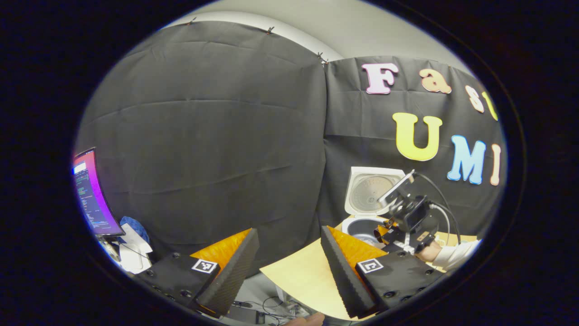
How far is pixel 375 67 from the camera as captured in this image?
2.631 feet

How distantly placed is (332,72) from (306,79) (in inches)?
16.60

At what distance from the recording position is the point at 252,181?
81.1 cm

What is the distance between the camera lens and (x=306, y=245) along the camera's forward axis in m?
1.283

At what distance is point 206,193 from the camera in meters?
0.616

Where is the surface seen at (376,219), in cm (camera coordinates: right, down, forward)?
(44.5, 32.3, 60.3)

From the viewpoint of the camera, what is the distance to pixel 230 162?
0.699 metres

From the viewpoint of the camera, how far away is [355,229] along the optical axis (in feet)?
2.037

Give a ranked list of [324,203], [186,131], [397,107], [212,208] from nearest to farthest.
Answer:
[186,131] < [212,208] < [397,107] < [324,203]

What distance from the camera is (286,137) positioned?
0.942 meters

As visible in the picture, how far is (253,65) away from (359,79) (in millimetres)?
904

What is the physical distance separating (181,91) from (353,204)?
1.054 meters

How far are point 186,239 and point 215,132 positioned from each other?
68.0 centimetres

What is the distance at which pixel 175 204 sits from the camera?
1.635ft

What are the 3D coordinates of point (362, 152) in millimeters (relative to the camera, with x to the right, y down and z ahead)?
(562, -104, 1028)

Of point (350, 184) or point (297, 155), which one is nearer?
point (350, 184)

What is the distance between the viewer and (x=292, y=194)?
1.055 metres

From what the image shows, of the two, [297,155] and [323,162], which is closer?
[297,155]

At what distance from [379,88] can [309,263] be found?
4.595ft

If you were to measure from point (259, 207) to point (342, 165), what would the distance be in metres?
0.766

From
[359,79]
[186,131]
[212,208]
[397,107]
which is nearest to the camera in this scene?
[186,131]

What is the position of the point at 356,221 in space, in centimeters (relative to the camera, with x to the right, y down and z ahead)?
(32.7, 32.4, 61.7)

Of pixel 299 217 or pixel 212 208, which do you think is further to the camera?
pixel 299 217
